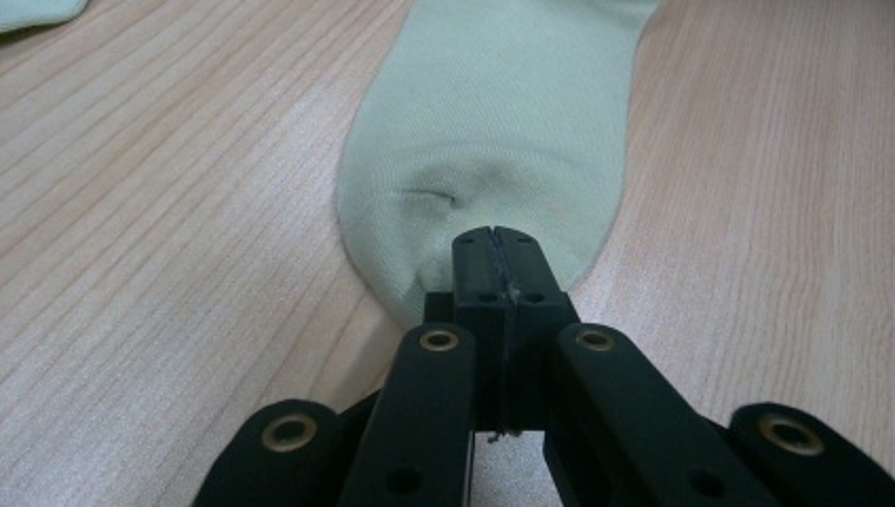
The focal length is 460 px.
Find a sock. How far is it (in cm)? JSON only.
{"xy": [486, 142], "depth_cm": 12.1}
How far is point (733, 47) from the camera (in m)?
0.176
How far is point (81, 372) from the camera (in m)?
0.092
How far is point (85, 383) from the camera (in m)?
0.092
